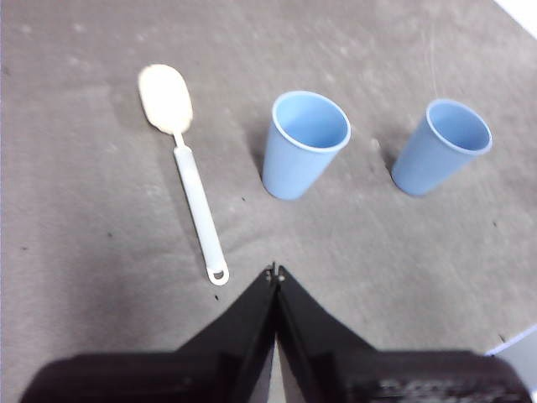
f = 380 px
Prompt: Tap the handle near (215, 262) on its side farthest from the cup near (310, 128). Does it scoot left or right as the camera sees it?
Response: Right

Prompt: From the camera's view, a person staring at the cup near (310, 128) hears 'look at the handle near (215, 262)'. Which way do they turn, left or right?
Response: Left

